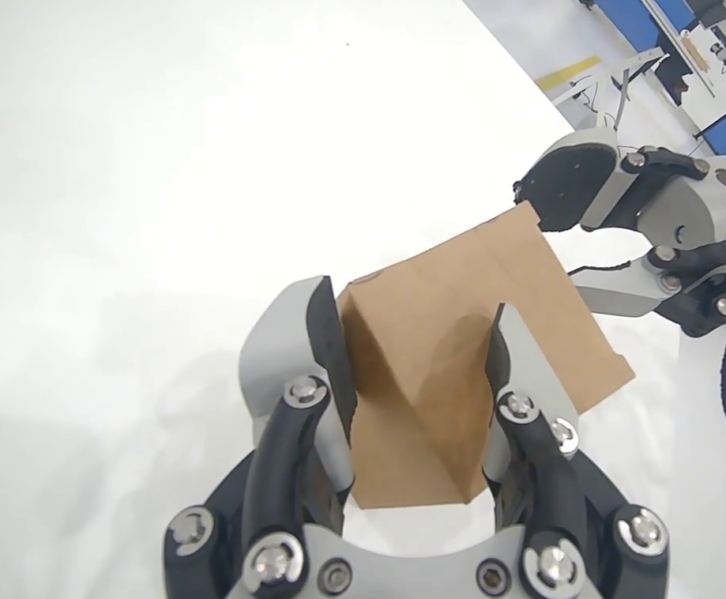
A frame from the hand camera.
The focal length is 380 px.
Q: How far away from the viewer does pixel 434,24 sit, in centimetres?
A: around 46.3 centimetres
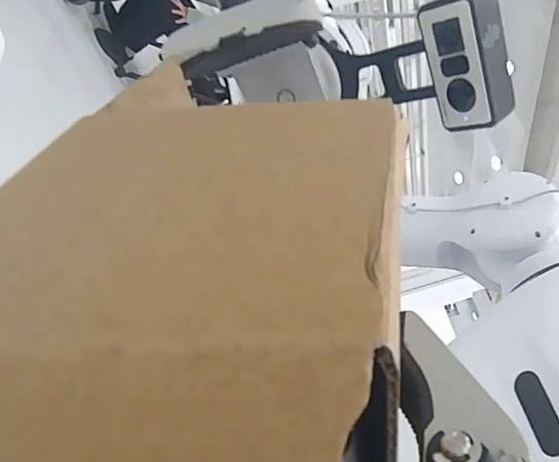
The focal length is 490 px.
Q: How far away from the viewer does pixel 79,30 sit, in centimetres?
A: around 261.7 centimetres
